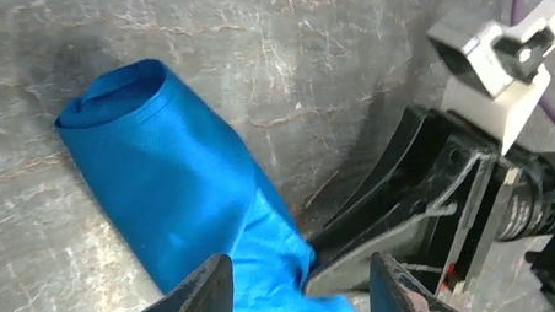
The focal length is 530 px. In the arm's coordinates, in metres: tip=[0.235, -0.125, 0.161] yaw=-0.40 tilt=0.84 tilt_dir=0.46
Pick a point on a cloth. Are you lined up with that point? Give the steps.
Cloth: at (190, 199)
Going straight down, the gripper lands at: (169, 189)
Gap right in the picture ≈ 0.009 m
Gap up in the picture ≈ -0.005 m
Picture right, in the arm's axes = (cos(yaw), sin(yaw)) = (cos(-0.40), sin(-0.40)) = (0.921, -0.389)
Picture up, in the arm's axes = (-sin(yaw), cos(yaw)) = (0.389, 0.921)
Move = gap right × picture right + gap up × picture up = 0.009 × (0.921, -0.389) + (-0.005) × (0.389, 0.921) = (0.006, -0.008) m
Target = tip + move = (0.235, -0.125) + (0.006, -0.008) = (0.241, -0.133) m
Length of the move = √(0.006² + (-0.008)²) = 0.010 m
Lined up (within 0.02 m)? 0.010 < 0.02, so yes
